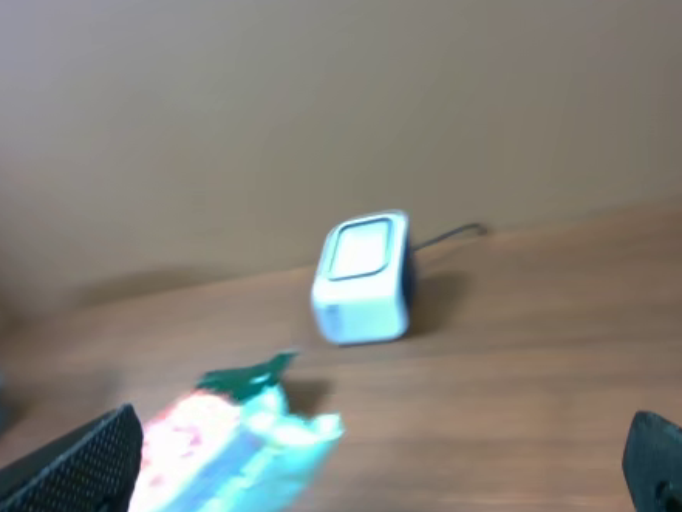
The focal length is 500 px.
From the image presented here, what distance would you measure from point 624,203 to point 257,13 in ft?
1.55

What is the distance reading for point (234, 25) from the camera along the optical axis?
0.60 metres

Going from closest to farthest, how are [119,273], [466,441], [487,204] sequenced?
1. [466,441]
2. [487,204]
3. [119,273]

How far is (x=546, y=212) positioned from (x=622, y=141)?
11.4cm

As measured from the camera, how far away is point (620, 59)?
476mm

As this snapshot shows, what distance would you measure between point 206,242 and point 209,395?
54.6 cm

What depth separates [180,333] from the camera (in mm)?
685

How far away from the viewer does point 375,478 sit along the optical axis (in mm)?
351

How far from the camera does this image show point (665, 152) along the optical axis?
502mm

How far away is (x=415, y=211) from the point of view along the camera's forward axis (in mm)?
639

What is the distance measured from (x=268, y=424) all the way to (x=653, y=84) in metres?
0.49

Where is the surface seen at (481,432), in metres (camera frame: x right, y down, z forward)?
(0.101, 0.126, 0.350)

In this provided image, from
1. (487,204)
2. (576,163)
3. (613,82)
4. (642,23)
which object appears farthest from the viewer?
(487,204)

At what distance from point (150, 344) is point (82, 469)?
64.9cm

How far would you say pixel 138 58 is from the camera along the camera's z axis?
665mm

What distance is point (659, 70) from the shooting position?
468mm

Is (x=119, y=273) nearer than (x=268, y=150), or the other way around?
(x=268, y=150)

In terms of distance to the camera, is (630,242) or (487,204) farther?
(487,204)

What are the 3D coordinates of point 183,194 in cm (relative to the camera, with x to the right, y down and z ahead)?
(-22.8, -9.1, 75.4)

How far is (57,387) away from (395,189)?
0.50 metres

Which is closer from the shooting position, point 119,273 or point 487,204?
point 487,204

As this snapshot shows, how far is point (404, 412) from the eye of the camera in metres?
0.40

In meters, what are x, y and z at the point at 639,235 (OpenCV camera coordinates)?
(0.307, -0.021, 0.490)
